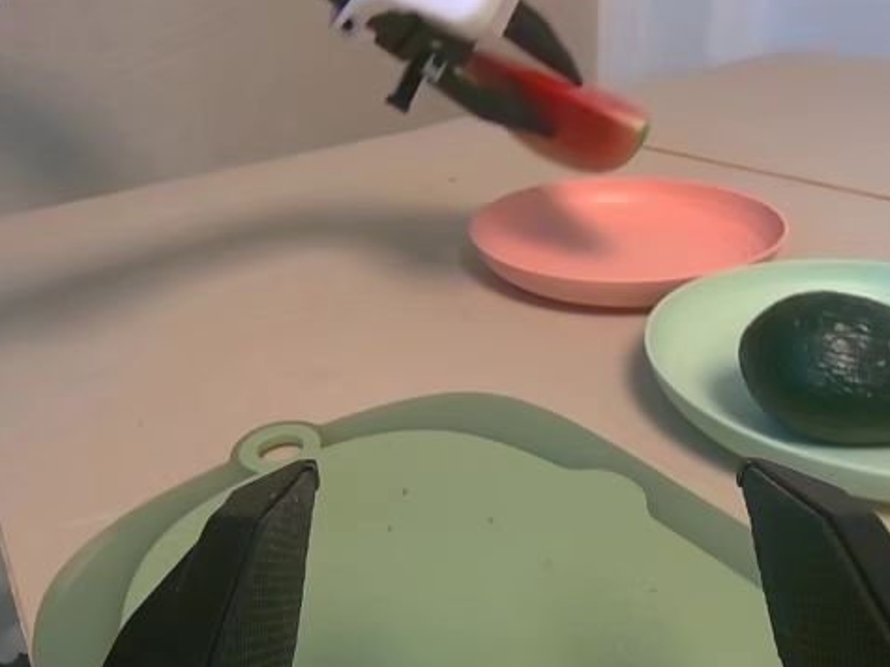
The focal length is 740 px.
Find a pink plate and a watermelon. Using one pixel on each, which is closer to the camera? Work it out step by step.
Pink plate: pixel (600, 240), depth ≈ 48.6 cm
Watermelon: pixel (600, 132), depth ≈ 37.8 cm
Depths: 37.8 < 48.6
Answer: watermelon
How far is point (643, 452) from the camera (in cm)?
30.6
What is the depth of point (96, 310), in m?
0.453
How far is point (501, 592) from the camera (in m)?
0.245
